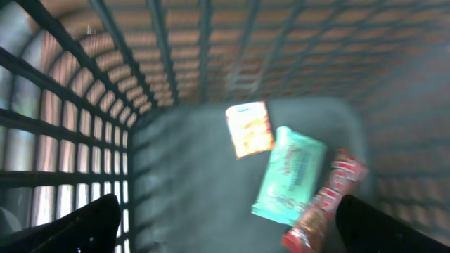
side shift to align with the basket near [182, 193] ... 62 mm to the left.
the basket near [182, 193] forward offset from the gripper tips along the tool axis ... 175 mm.
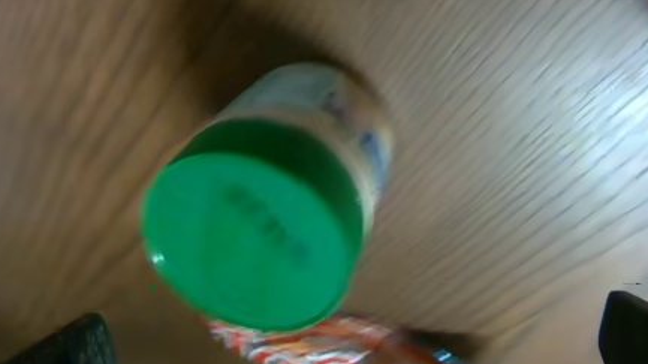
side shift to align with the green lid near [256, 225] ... 25 mm to the left.
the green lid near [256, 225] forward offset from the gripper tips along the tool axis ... 44 mm.
